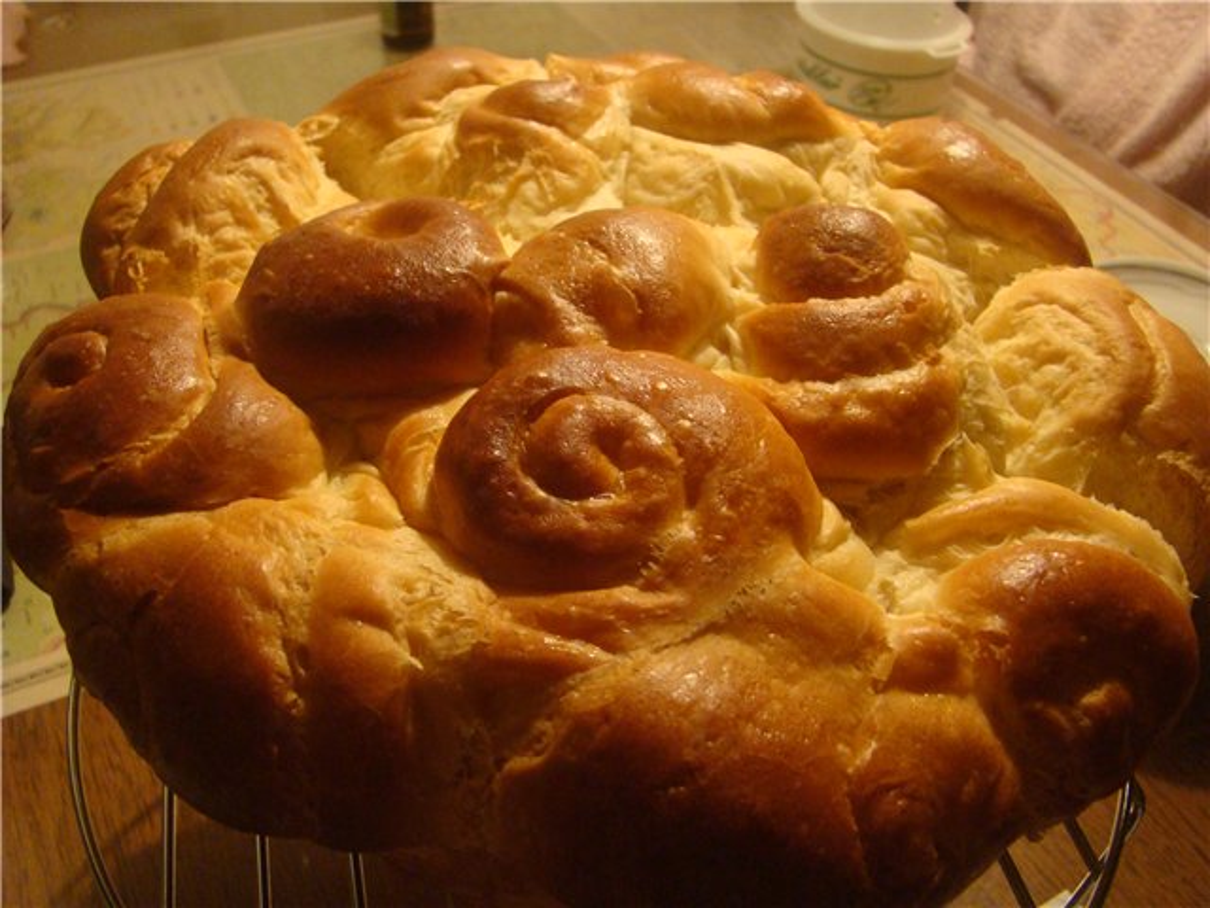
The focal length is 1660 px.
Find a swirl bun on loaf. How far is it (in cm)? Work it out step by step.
Location: (851, 345)
Edge pixels: (800, 207), (900, 477)
Size in the image = √((900 - 800)² + (477 - 207)²) = 288 px
Real size ≈ 7.5 cm
Distance = focal length × real size / size in the image = 1660 × 7.5 / 288 = 43.2 cm
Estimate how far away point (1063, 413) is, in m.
0.45
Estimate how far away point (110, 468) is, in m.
0.42
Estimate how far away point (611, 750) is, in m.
0.38
